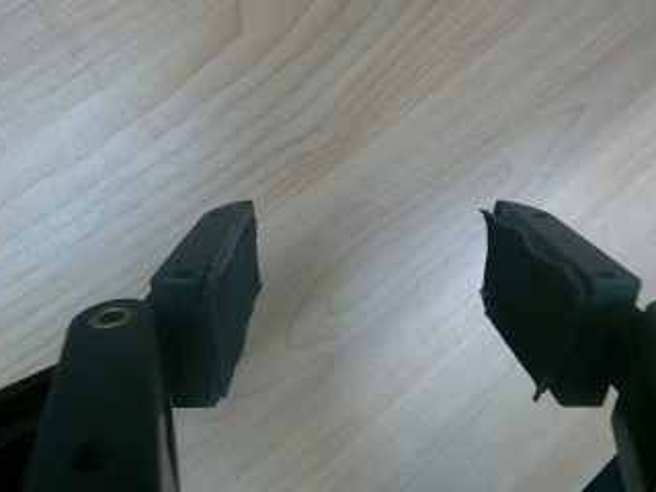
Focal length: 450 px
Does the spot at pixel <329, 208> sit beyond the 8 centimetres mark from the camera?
yes

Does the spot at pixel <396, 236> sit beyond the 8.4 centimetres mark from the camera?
yes

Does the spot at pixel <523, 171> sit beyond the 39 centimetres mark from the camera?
no

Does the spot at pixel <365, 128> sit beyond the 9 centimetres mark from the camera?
yes

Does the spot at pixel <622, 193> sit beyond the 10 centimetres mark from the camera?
yes

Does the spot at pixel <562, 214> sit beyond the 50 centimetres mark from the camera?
no

